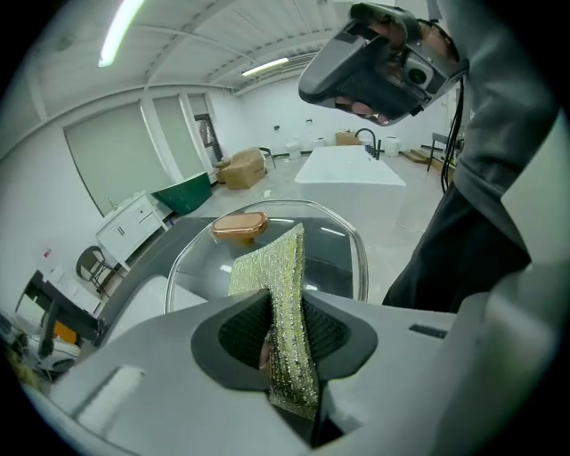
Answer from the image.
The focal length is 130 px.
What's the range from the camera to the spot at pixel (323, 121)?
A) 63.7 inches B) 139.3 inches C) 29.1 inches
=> B
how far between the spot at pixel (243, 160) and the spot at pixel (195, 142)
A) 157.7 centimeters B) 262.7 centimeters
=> A
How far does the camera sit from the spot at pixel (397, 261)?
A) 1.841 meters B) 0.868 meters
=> B
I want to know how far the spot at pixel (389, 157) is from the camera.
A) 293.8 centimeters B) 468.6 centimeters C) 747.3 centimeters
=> A
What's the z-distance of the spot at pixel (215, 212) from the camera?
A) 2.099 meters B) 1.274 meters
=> A
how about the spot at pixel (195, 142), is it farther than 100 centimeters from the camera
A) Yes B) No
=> A
